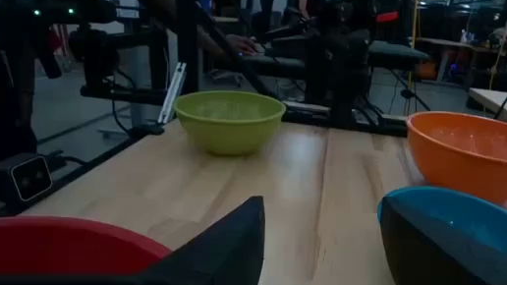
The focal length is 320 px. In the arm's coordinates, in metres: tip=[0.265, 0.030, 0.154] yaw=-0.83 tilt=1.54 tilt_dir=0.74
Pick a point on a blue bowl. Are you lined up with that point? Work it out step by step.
Blue bowl: pixel (485, 227)
Spot straight below the gripper: below the picture
Gap right in the picture ≈ 0.203 m
Gap up in the picture ≈ 0.185 m
Picture right, in the arm's axes = (cos(yaw), sin(yaw)) = (cos(-0.83), sin(-0.83)) = (0.675, -0.738)
Picture up, in the arm's axes = (-sin(yaw), cos(yaw)) = (0.738, 0.675)
Move = gap right * picture right + gap up * picture up = 0.203 * (0.675, -0.738) + 0.185 * (0.738, 0.675) = (0.274, -0.025) m
Goal = tip + move = (0.265, 0.030) + (0.274, -0.025) = (0.539, 0.005) m
Distance to move = sqrt(0.274^2 + (-0.025)^2) = 0.275 m
Lined up (within 0.02 m)? 0.275 >= 0.02, so no
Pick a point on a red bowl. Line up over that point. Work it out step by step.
Red bowl: pixel (63, 243)
Spot straight below the gripper: below the picture
Gap right in the picture ≈ -0.149 m
Gap up in the picture ≈ 0.070 m
Picture right, in the arm's axes = (cos(yaw), sin(yaw)) = (cos(-0.83), sin(-0.83)) = (0.675, -0.738)
Picture up, in the arm's axes = (-sin(yaw), cos(yaw)) = (0.738, 0.675)
Move = gap right * picture right + gap up * picture up = -0.149 * (0.675, -0.738) + 0.070 * (0.738, 0.675) = (-0.049, 0.157) m
Goal = tip + move = (0.265, 0.030) + (-0.049, 0.157) = (0.216, 0.187) m
Distance to move = sqrt((-0.049)^2 + 0.157^2) = 0.164 m
Lined up before the move (within 0.02 m)? 0.164 >= 0.02, so no
